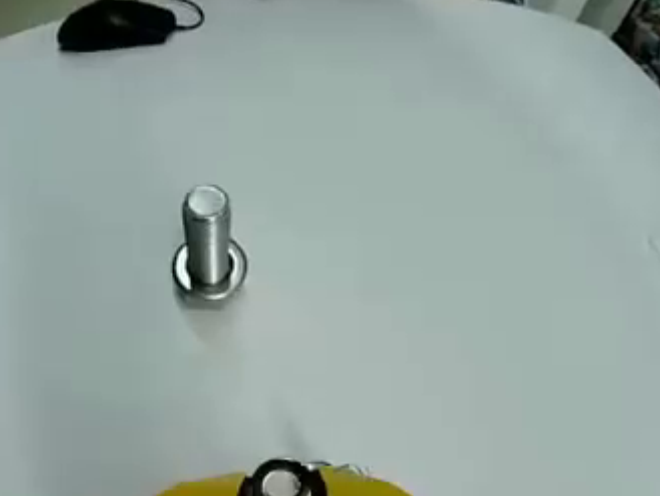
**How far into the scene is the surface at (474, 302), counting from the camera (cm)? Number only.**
24.5

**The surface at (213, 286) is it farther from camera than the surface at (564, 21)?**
No

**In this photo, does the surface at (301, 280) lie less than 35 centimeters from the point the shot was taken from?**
Yes

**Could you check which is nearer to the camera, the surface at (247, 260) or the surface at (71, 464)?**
surface at (71, 464)

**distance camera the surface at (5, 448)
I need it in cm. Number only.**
13.9

